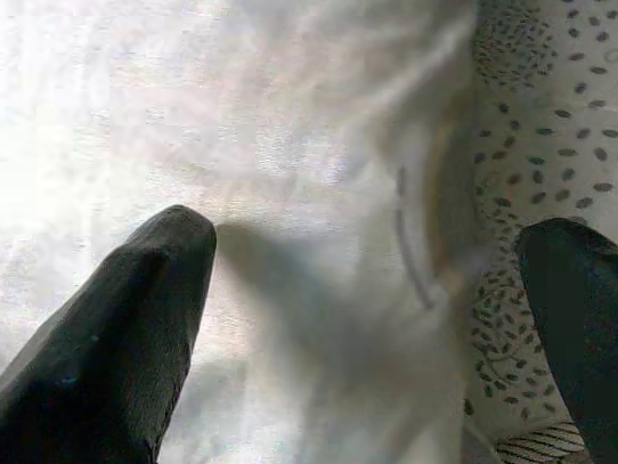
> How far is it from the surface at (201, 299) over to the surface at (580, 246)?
72 mm
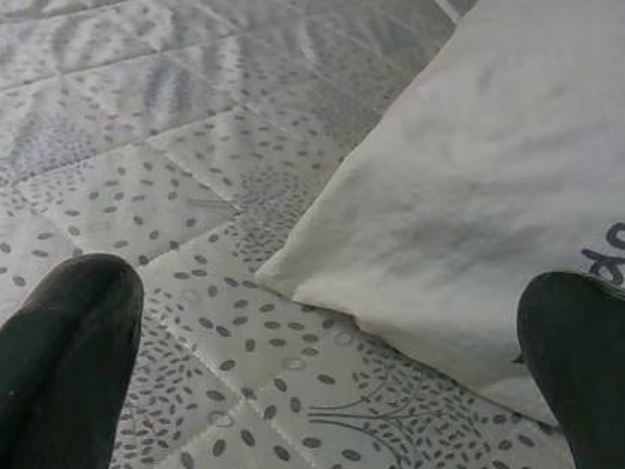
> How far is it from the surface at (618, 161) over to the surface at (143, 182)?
277 mm
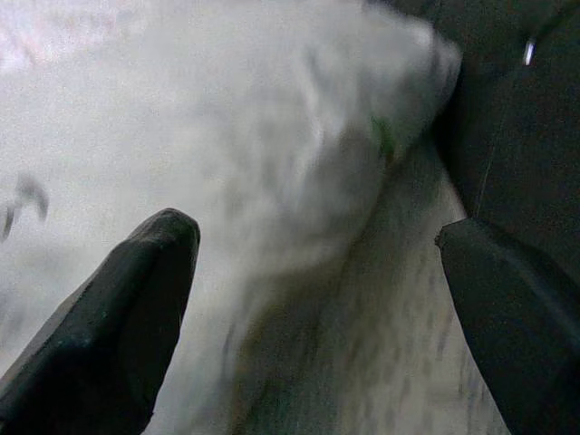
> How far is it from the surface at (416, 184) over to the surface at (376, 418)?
285 mm
